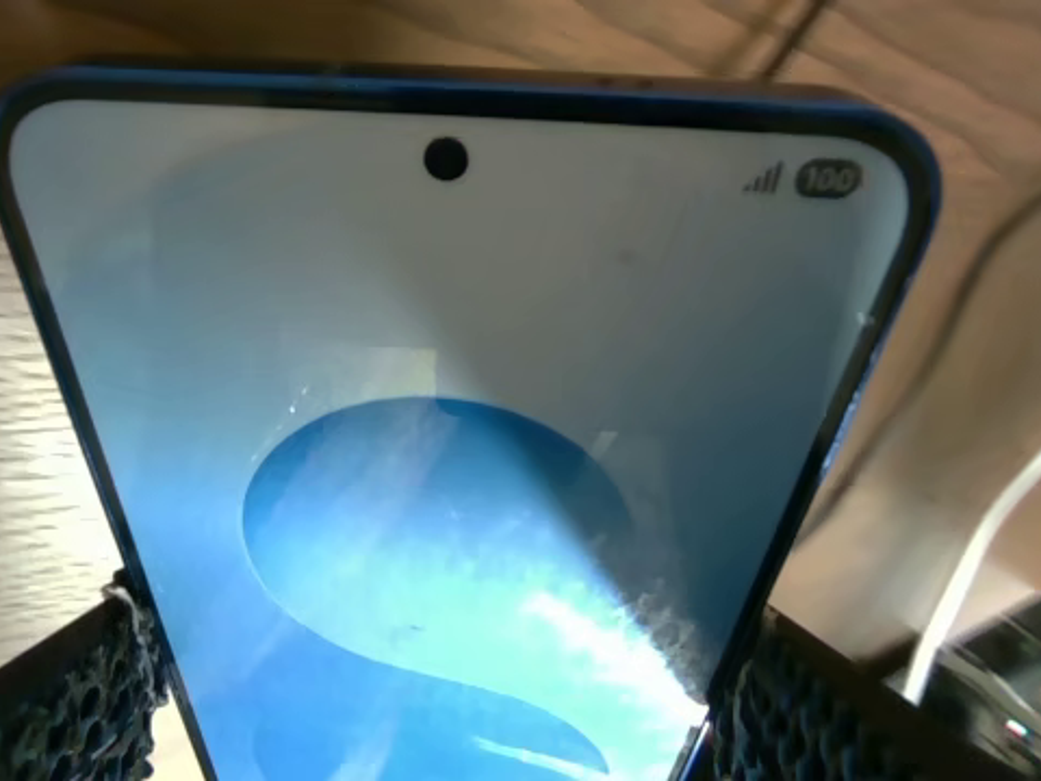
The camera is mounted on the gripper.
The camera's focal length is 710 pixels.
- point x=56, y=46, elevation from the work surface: 0.0 inches
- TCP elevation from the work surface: 3.6 inches
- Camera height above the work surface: 5.7 inches
